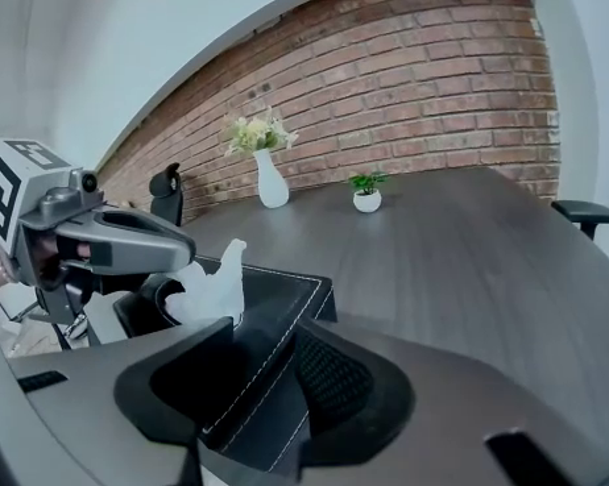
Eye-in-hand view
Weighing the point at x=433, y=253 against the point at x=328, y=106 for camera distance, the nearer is the point at x=433, y=253.
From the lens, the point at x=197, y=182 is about 101 centimeters away.
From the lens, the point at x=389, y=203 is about 48 centimeters away.
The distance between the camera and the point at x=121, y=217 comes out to 14 centimeters.
